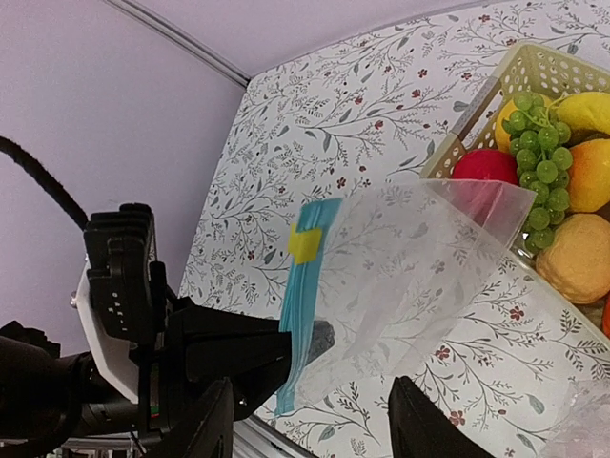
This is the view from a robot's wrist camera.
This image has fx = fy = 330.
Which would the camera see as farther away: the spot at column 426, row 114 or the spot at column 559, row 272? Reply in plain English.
The spot at column 426, row 114 sits farther back.
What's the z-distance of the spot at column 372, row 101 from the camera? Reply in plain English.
Maybe 486 mm.
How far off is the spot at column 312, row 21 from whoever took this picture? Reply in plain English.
584 mm from the camera.
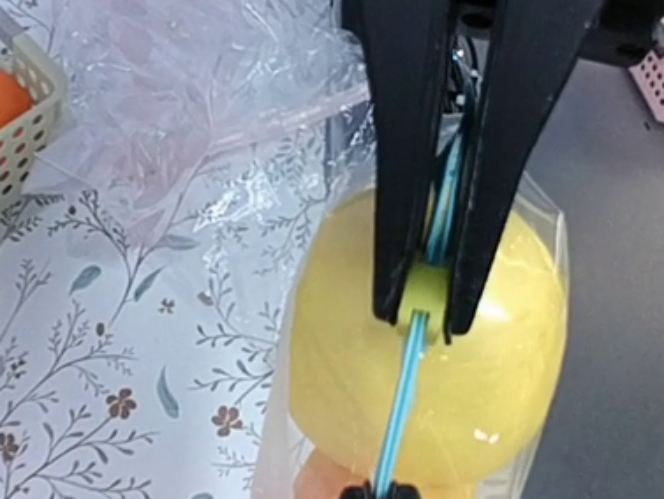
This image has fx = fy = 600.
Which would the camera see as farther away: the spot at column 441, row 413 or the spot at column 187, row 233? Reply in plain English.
The spot at column 187, row 233 sits farther back.
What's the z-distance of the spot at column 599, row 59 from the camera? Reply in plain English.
Maybe 135 mm.
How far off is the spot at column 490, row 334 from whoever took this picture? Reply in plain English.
118 mm from the camera.
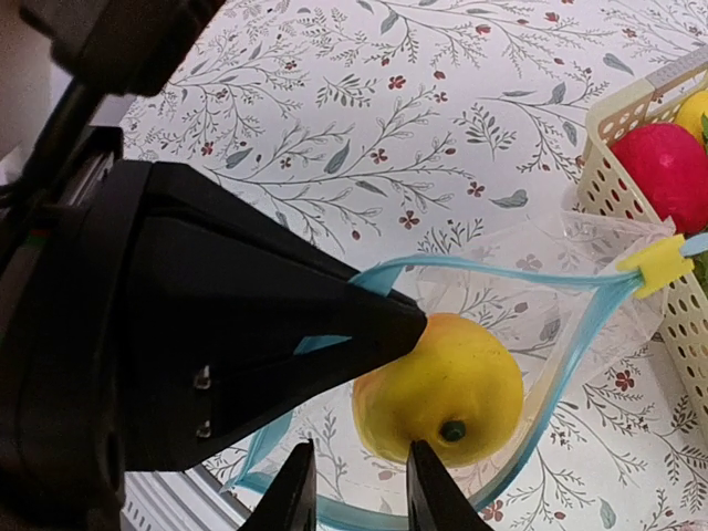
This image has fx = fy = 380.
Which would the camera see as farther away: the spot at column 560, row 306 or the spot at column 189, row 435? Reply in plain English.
The spot at column 560, row 306 sits farther back.
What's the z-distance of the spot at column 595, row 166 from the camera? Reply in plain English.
Maybe 187 mm.
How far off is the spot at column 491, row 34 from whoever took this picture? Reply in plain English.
295 mm from the camera.
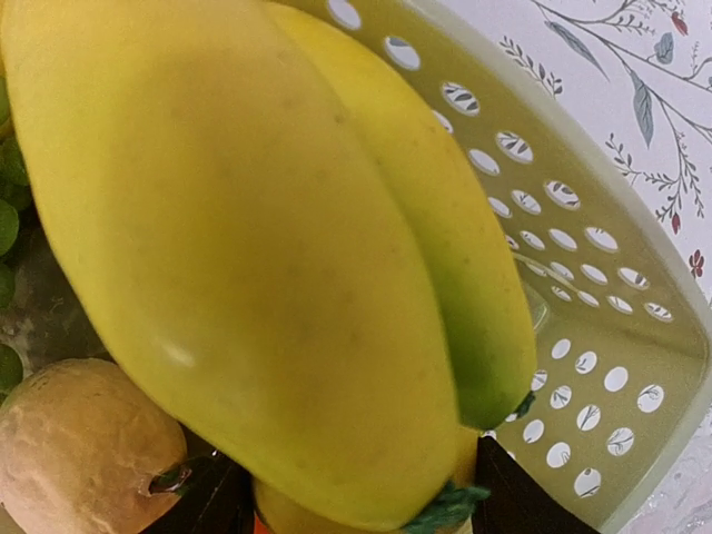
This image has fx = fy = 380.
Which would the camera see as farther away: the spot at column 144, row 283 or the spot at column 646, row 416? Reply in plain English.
The spot at column 646, row 416 sits farther back.
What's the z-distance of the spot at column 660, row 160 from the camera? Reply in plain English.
Maybe 147 mm.
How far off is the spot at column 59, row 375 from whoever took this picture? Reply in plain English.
90 mm from the camera.
